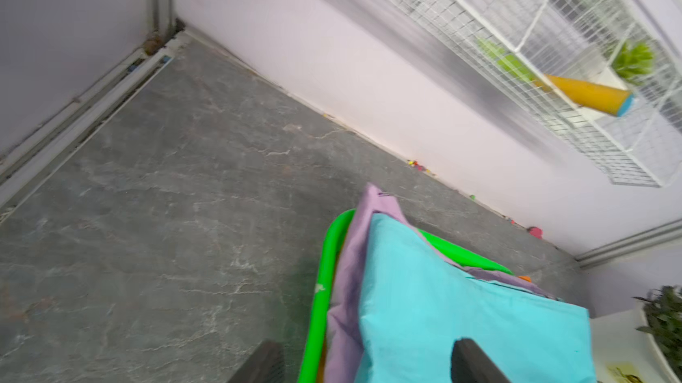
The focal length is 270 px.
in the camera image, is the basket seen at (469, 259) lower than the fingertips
No.
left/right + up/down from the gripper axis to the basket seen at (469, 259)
The sideways and vertical offset from the gripper's axis to the basket seen at (469, 259) is 168 mm to the right and 182 mm down.
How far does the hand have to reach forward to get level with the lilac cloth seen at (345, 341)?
109 mm.
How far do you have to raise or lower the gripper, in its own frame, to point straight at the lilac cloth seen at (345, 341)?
Move the gripper 139 mm down.
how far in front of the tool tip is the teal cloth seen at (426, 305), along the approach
Approx. 153 mm.
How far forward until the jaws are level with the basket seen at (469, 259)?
273 mm ahead.
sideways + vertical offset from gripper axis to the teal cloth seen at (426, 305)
Go 71 mm to the right and 144 mm down.
